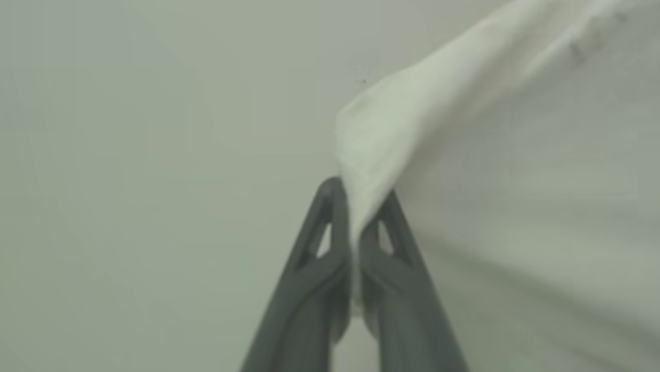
The actual distance between the spot at x=28, y=145 and the spot at x=81, y=208 is close to 2 inches.
distance from the spot at x=9, y=94 to the spot at x=164, y=46 is roughly 4 inches
The camera is separated from the spot at x=234, y=114 by 14 inches.
The camera sees the spot at x=81, y=208 at a depth of 14 inches.
The range from the camera to the spot at x=9, y=94 is 14 inches.
A string stretched from the spot at x=133, y=63 to the spot at x=234, y=114 would measure 3 inches.
The camera sees the spot at x=167, y=32 at a depth of 14 inches.
